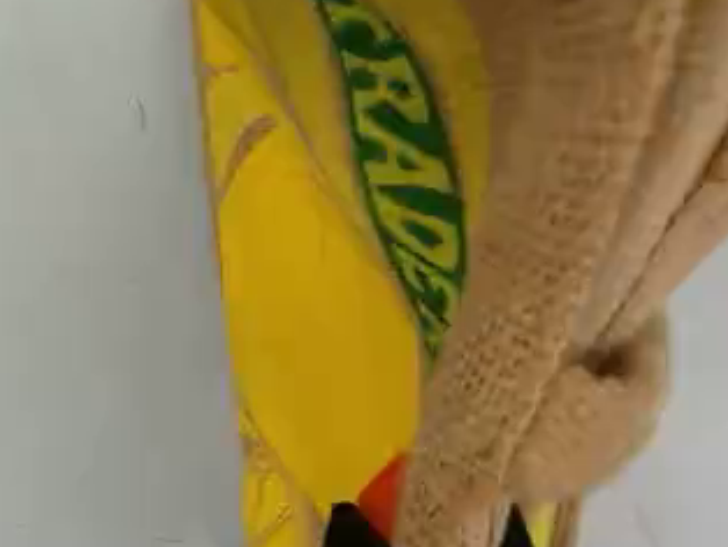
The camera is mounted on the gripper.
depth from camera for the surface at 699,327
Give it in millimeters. 317mm
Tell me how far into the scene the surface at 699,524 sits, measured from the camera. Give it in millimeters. 331mm
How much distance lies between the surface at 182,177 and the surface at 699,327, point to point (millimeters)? 313mm
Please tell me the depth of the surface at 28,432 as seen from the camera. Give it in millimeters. 370mm
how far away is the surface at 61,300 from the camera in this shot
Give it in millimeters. 356mm
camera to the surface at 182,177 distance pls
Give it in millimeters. 339mm
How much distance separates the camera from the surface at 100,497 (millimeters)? 371mm
